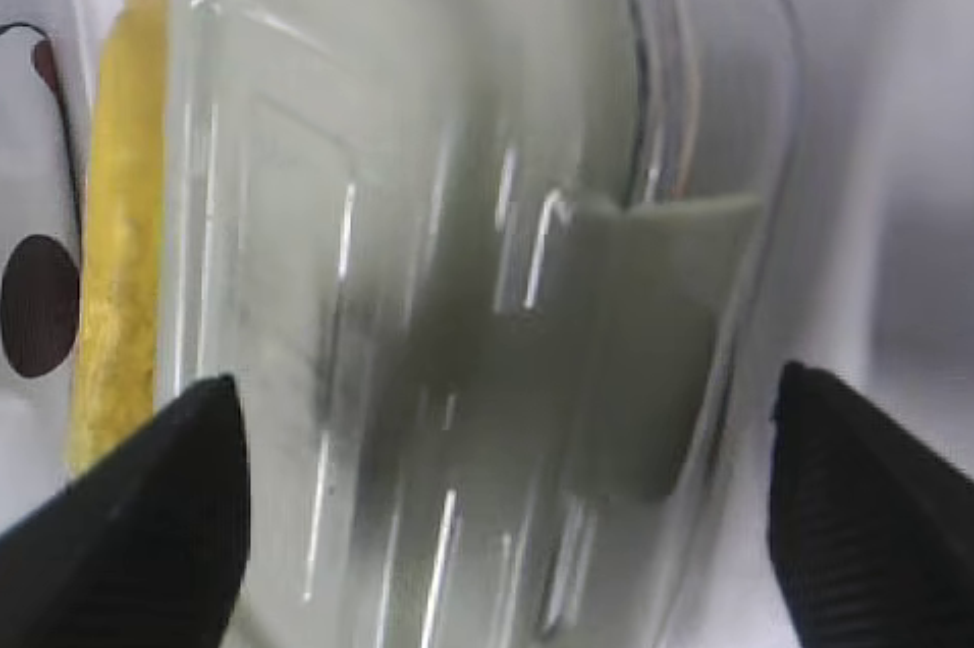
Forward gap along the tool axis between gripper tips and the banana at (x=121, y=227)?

5.8 in

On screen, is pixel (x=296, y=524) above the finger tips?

no

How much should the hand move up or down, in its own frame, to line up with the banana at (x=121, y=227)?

1.5 in down

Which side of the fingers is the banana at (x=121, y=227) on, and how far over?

4.0 in to the left

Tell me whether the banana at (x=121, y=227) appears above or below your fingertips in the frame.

above

